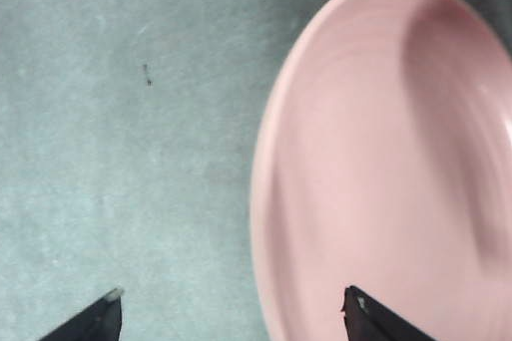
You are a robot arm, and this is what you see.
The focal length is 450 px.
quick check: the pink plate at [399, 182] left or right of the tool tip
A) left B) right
B) right
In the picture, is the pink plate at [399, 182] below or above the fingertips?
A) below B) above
B) above
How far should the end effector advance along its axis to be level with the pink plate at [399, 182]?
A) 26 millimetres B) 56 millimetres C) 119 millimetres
C) 119 millimetres
